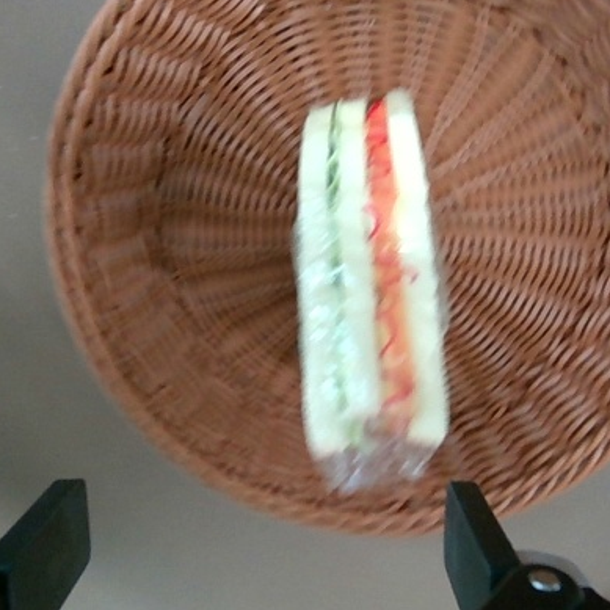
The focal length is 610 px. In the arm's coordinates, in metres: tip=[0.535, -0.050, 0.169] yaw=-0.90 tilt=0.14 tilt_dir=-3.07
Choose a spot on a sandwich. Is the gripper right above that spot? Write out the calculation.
Sandwich: pixel (373, 336)
Spot straight below the gripper: (293, 397)
Offset right in the picture: about 0.028 m
Offset up in the picture: about 0.022 m
Picture right, in the arm's axes = (cos(yaw), sin(yaw)) = (cos(-0.90), sin(-0.90)) = (0.622, -0.783)
Picture up, in the arm's axes = (-sin(yaw), cos(yaw)) = (0.783, 0.622)
Move = offset right * picture right + offset up * picture up = 0.028 * (0.622, -0.783) + 0.022 * (0.783, 0.622) = (0.035, -0.008) m
Goal = tip + move = (0.535, -0.050) + (0.035, -0.008) = (0.570, -0.058) m
Distance to move = sqrt(0.035^2 + (-0.008)^2) = 0.036 m
Lined up (within 0.02 m)? 0.036 >= 0.02, so no
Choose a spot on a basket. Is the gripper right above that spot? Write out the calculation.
Basket: pixel (126, 305)
Spot straight below the gripper: (293, 397)
Offset right in the picture: about -0.090 m
Offset up in the picture: about 0.010 m
Picture right, in the arm's axes = (cos(yaw), sin(yaw)) = (cos(-0.90), sin(-0.90)) = (0.622, -0.783)
Picture up, in the arm's axes = (-sin(yaw), cos(yaw)) = (0.783, 0.622)
Move = offset right * picture right + offset up * picture up = -0.090 * (0.622, -0.783) + 0.010 * (0.783, 0.622) = (-0.048, 0.077) m
Goal = tip + move = (0.535, -0.050) + (-0.048, 0.077) = (0.487, 0.027) m
Distance to move = sqrt((-0.048)^2 + 0.077^2) = 0.091 m
Lined up (within 0.02 m)? 0.091 >= 0.02, so no
